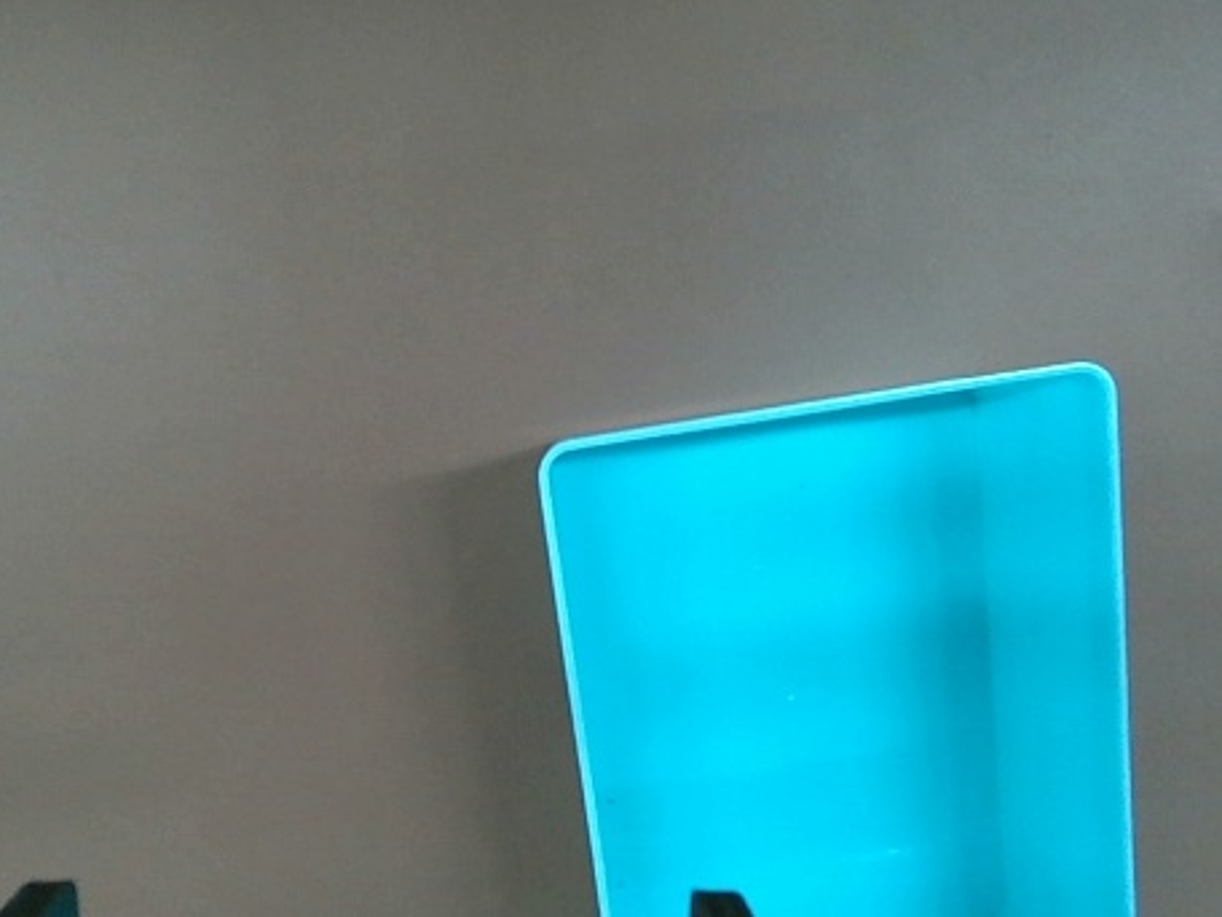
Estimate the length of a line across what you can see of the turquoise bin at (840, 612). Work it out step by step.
True span ≈ 25.7 cm
Opposite edges: (583, 777), (1124, 702)
Span in the image = √((1124 - 583)² + (777 - 702)²) = 546 px
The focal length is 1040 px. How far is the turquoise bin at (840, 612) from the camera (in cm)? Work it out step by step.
Depth = focal length · true span / span in the image = 1040 · 25.7 / 546 = 49.0 cm
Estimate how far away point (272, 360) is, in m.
0.52
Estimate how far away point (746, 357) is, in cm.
52.1
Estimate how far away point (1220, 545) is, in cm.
53.6
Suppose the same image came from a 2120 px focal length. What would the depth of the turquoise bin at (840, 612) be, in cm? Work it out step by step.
Depth = focal length · true span / span in the image = 2120 · 25.7 / 546 = 99.8 cm
